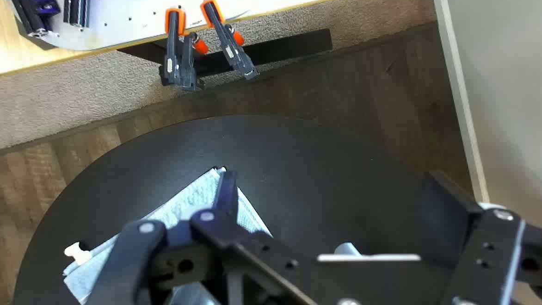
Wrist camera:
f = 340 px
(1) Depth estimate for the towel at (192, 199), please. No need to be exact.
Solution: Estimated at 0.66 meters.
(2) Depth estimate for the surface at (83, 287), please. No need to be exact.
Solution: Estimated at 0.70 meters.
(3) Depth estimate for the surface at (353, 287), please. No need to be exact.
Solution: Estimated at 0.08 meters.
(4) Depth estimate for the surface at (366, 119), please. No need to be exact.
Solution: Estimated at 1.37 meters.
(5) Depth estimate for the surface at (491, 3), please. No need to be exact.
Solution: Estimated at 1.02 meters.
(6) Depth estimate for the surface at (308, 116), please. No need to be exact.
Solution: Estimated at 1.39 meters.
